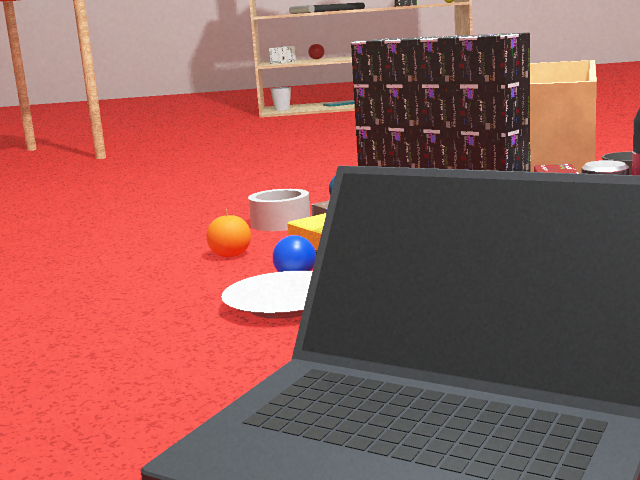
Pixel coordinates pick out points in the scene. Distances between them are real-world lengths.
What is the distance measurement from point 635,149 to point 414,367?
0.414 meters

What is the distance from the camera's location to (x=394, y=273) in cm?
76.6

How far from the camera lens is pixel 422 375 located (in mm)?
721

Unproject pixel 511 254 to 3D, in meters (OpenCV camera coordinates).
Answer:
(0.168, 0.013, 0.719)

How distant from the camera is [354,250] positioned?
0.794 meters

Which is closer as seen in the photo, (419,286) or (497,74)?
(419,286)

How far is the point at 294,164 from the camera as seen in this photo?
1.903 meters

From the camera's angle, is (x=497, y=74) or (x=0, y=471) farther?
(x=497, y=74)

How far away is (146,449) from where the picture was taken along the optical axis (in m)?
0.660

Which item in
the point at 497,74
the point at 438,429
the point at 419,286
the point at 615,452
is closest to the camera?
the point at 615,452

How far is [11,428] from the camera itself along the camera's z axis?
28.02 inches

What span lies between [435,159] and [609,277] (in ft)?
1.090

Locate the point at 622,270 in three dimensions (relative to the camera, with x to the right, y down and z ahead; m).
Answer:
(0.247, 0.025, 0.671)

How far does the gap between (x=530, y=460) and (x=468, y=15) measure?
245.9cm

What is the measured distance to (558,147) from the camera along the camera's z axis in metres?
1.102

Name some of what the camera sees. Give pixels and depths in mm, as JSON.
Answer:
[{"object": "laptop", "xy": [450, 338], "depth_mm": 719}, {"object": "plate", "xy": [270, 294], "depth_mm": 999}]

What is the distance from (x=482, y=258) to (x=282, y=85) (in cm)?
351.5

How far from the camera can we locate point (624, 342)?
2.138ft
